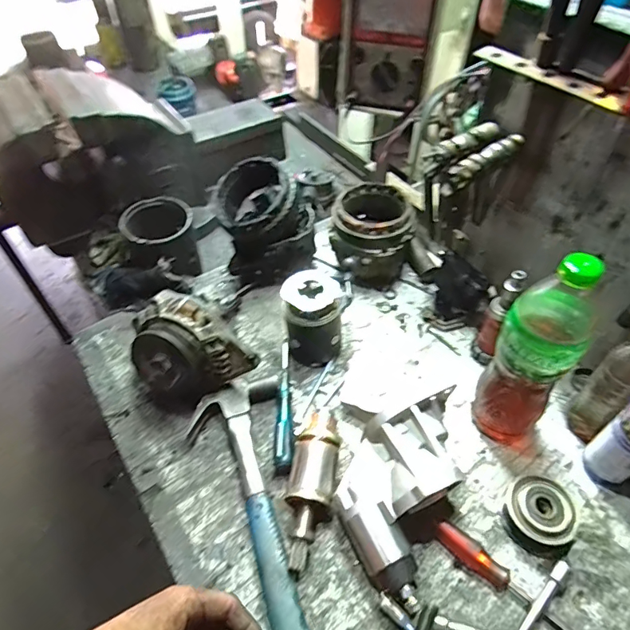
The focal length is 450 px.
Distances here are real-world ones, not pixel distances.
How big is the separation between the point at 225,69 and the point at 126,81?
1.371 feet

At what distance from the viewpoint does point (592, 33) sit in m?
0.435

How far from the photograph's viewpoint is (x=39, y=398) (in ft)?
5.420

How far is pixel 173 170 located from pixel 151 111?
0.400 ft

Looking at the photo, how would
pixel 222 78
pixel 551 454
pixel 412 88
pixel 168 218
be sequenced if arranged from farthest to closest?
pixel 222 78 → pixel 168 218 → pixel 412 88 → pixel 551 454

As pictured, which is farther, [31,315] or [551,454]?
[31,315]

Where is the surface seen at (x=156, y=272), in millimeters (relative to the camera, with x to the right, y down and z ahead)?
(-251, -68, 720)

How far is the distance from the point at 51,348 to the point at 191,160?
4.331ft

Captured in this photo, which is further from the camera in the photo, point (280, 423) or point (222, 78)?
point (222, 78)

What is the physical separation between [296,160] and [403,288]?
49.2 cm

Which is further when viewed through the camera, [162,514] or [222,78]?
[222,78]

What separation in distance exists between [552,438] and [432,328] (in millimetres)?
218

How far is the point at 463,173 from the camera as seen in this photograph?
0.524 m

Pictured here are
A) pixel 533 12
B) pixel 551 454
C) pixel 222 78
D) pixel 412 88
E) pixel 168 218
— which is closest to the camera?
pixel 533 12

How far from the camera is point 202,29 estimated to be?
5.721ft

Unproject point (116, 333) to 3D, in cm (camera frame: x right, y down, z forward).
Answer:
(-31.4, 3.0, 71.5)

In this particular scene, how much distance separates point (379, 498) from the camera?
47.6cm

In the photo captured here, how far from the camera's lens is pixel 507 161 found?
1.836 ft

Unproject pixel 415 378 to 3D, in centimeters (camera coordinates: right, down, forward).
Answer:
(13.7, 8.7, 61.9)

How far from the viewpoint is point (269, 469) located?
0.554m

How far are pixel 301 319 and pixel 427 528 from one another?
292 millimetres

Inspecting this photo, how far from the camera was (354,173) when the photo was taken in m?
1.054

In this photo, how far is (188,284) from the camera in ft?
2.391
